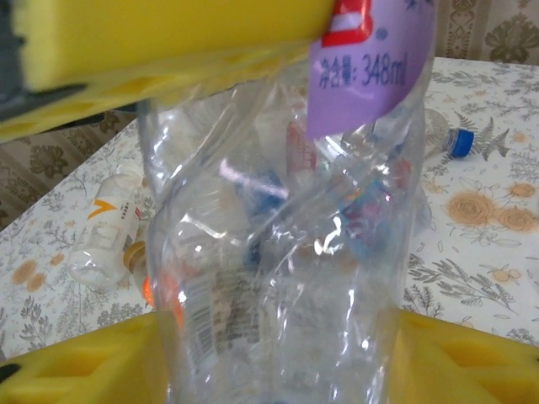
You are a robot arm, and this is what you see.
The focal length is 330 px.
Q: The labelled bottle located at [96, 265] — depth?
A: 14.9 inches
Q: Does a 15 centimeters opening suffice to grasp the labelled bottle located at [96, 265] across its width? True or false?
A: true
